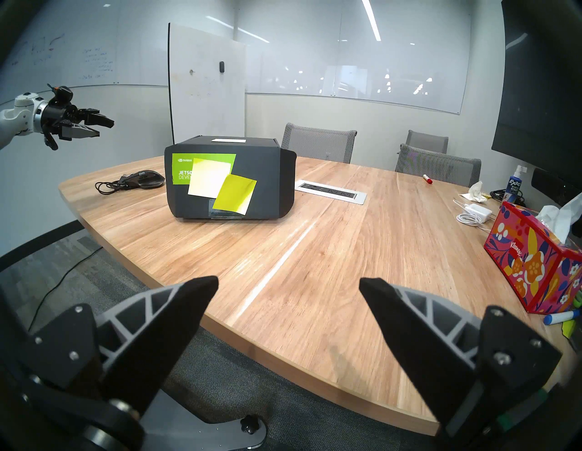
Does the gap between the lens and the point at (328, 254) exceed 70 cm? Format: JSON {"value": false}
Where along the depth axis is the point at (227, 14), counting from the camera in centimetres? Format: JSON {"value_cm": 255.0}
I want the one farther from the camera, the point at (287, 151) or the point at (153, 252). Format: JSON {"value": "point at (287, 151)"}
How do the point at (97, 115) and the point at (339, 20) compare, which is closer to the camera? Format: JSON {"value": "point at (97, 115)"}
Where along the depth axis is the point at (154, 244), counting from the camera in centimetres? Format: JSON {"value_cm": 38.4}
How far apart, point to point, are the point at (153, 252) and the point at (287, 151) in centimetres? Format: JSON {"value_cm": 33.0}
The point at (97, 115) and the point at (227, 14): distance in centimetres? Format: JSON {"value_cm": 329.6}
